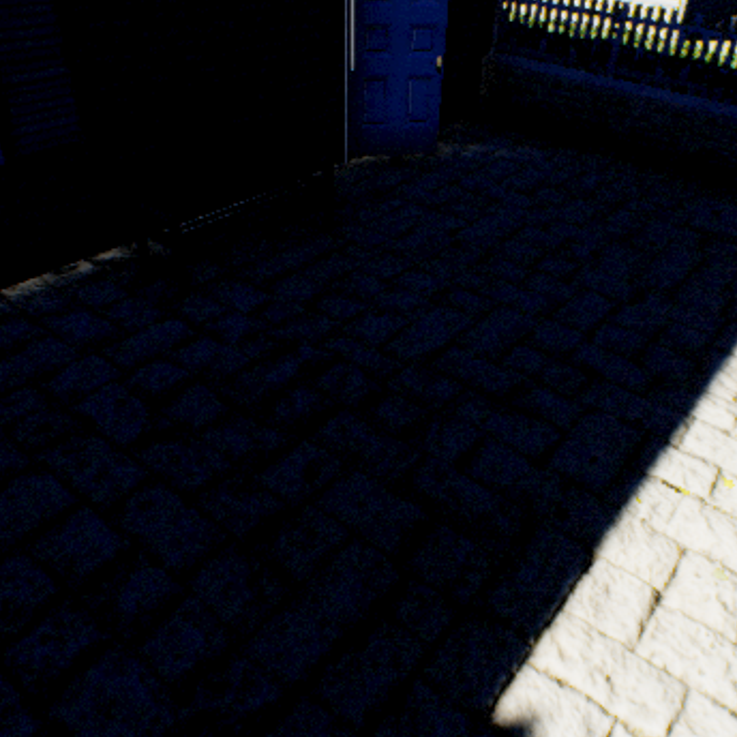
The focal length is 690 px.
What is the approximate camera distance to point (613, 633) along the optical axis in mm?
3346

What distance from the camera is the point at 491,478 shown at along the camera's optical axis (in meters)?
4.18

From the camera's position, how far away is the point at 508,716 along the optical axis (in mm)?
3023

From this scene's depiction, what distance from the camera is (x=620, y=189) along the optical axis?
797 cm

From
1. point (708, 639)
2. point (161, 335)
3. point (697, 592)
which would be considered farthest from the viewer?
point (161, 335)

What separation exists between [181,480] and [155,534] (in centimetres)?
40

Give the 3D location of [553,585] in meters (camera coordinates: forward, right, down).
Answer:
(3.57, 0.99, 1.14)

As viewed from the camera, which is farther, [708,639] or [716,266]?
[716,266]

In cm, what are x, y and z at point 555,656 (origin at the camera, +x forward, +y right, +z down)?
(325, 91, 138)

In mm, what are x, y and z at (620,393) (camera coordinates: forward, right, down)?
(4874, 1846, 176)

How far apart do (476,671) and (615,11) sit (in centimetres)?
1163

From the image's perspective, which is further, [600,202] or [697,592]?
[600,202]

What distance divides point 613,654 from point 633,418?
185 cm

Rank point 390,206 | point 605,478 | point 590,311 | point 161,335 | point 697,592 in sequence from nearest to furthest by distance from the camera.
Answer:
point 697,592 < point 605,478 < point 161,335 < point 590,311 < point 390,206

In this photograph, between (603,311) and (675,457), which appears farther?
(603,311)

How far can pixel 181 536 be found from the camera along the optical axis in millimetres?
3807

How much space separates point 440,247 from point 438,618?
4.05m

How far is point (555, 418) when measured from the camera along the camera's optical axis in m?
4.63

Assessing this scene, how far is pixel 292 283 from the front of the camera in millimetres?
5999

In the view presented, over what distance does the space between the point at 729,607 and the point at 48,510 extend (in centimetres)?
371

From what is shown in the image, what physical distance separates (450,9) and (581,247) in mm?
4074

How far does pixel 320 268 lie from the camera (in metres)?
6.22

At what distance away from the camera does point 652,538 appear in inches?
150
